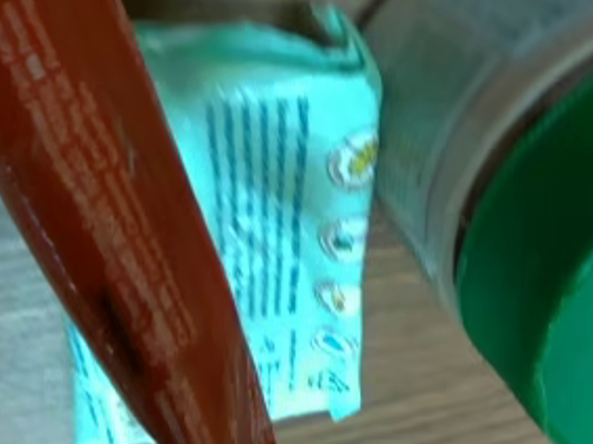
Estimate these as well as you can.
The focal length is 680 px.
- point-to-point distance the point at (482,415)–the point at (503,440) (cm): 2
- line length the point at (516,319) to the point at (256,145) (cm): 5
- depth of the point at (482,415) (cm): 24
